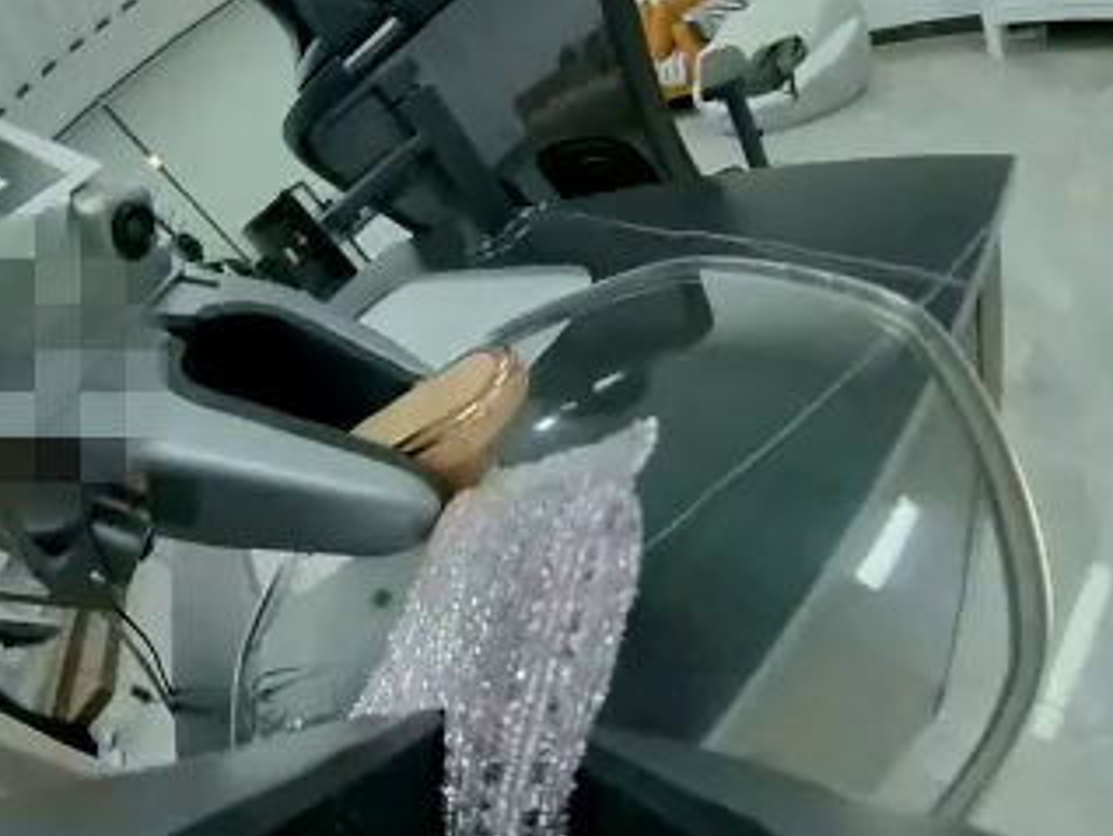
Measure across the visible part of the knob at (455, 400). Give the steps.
Real size: about 4.0 cm
Edges: (413, 463), (492, 347)
Size in pixels = sqrt((492 - 413)^2 + (463 - 347)^2) = 140 px
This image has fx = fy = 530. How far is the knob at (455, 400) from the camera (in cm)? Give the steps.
Distance = focal length * real size / size in pixels = 530 * 4.0 / 140 = 15.1 cm
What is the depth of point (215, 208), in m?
3.479
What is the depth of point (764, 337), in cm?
18.6
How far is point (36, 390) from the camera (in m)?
0.099
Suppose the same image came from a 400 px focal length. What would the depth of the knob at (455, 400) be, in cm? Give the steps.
Distance = focal length * real size / size in pixels = 400 * 4.0 / 140 = 11.4 cm
